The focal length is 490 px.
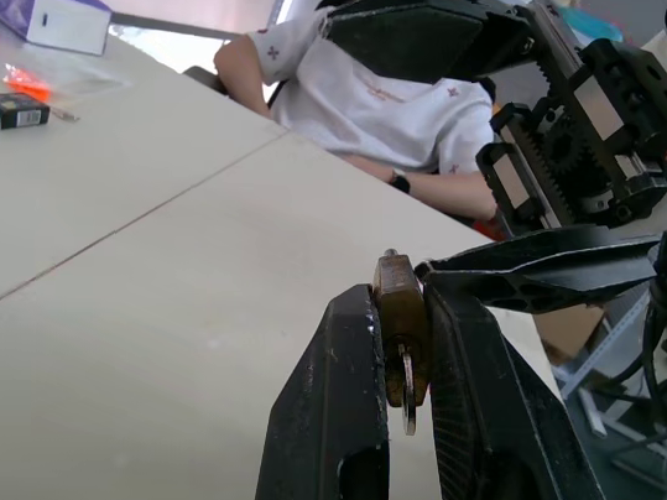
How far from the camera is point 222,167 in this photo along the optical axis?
0.48 m

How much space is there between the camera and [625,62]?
13.4 centimetres

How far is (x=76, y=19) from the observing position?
22.61 inches

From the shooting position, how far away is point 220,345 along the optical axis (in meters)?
0.28

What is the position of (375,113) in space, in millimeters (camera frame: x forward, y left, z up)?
(950, -83, 266)

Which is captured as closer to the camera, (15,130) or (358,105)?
(15,130)

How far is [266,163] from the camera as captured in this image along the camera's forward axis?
0.54 meters

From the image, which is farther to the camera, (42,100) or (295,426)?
(42,100)

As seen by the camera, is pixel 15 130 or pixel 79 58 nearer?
pixel 15 130

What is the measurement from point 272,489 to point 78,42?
0.64m

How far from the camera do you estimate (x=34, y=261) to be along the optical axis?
0.27 metres

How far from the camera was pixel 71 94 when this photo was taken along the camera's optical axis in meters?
0.47

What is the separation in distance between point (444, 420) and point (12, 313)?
0.787ft

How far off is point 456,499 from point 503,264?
4.8cm

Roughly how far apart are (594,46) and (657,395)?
21.5cm

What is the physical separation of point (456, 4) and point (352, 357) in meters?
0.11

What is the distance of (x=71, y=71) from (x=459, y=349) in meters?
0.55

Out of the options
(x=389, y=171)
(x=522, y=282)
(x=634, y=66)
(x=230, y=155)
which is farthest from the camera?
(x=389, y=171)

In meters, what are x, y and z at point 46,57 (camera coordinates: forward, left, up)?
(0.505, 0.291, 0.196)

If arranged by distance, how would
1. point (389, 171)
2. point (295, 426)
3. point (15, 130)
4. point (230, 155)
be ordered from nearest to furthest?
point (295, 426), point (15, 130), point (230, 155), point (389, 171)

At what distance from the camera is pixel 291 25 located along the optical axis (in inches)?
38.05

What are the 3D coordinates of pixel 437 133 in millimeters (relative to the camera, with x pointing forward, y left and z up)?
(974, -209, 235)

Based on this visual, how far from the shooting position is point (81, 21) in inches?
22.75
